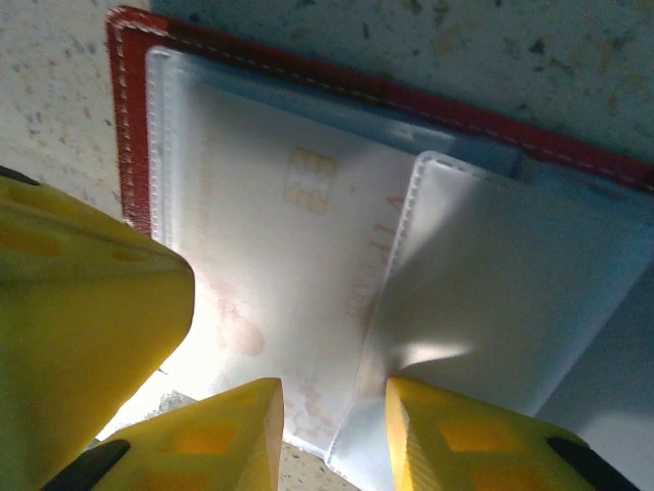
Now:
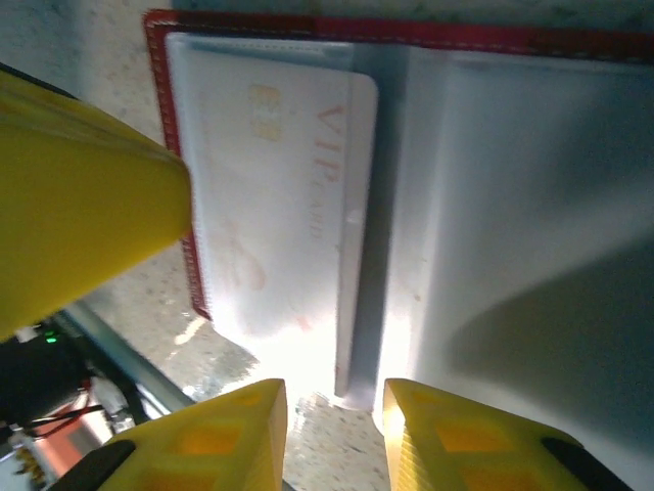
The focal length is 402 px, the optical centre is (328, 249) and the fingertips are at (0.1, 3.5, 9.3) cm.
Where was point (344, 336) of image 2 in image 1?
[360, 407]
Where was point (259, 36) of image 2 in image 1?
[304, 87]
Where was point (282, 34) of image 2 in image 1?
[338, 91]
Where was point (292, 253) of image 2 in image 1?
[314, 327]
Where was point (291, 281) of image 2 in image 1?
[302, 352]
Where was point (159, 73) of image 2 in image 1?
[123, 87]
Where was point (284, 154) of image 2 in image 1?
[327, 229]
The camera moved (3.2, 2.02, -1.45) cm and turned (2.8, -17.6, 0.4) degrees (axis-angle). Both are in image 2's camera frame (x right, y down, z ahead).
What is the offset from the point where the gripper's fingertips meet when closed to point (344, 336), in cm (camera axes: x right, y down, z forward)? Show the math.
Match in image 1: (360, 407)
Lens distortion: small
Without the rotation = (360, 407) rotated by (-2.8, 17.6, -0.4) degrees = (495, 443)
Shift in x = 495 − 344 = 151 px
Pixels from centre = 495 − 328 = 167 px
Depth = (focal length × move right − pixels from centre × move ahead) ÷ shift = (402 × 3.2 − 167 × (-1.45)) ÷ 151 = (1286.4 − (-242.15)) ÷ 151 = 1528.55 ÷ 151 = 10.1 cm
Right of the camera = (x − centre x) × depth ÷ focal length = (344 − 328) × 10.1 ÷ 402 = 0.4 cm
Down from the camera = (y − centre y) × depth ÷ focal length = (336 − 249) × 10.1 ÷ 402 = 2.2 cm
Offset = (right, down, depth) − fingertips = (0.4, 2.2, 10.1) − (0.1, 3.5, 9.3) = (0.3, -1.3, 0.8) cm
Would the fingertips close on that exact spot? maybe
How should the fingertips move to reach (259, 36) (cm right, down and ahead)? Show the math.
Match in image 1: (304, 87)
Lens distortion: small
Without the rotation = (304, 87) rotated by (-2.8, 17.6, -0.4) degrees = (428, 105)
Shift in x = 428 − 259 = 169 px
Pixels from centre = 428 − 328 = 100 px
Depth = (focal length × move right − pixels from centre × move ahead) ÷ shift = (402 × 3.2 − 100 × (-1.45)) ÷ 169 = (1286.4 − (-145)) ÷ 169 = 1431.4 ÷ 169 = 8.5 cm
Right of the camera = (x − centre x) × depth ÷ focal length = (259 − 328) × 8.5 ÷ 402 = -1.5 cm
Down from the camera = (y − centre y) × depth ÷ focal length = (36 − 249) × 8.5 ÷ 402 = -4.5 cm
Offset = (right, down, depth) − fingertips = (-1.5, -4.5, 8.5) − (0.1, 3.5, 9.3) = (-1.6, -8.0, -0.8) cm
Would the fingertips close on that exact spot? no
